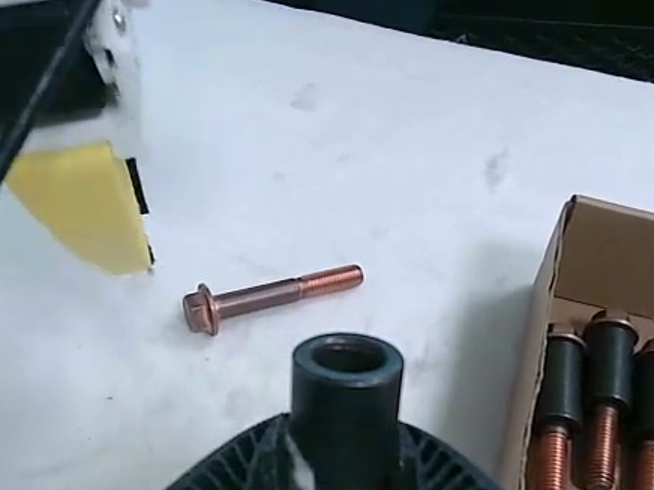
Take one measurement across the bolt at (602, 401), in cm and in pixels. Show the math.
Actual size ≈ 1.5 cm
Edges: (585, 401), (630, 402)
Size in pixels = √((630 - 585)² + (402 - 401)²) = 45 px
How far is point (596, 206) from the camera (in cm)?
25.0
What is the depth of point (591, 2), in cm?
57.4
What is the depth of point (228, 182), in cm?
32.2
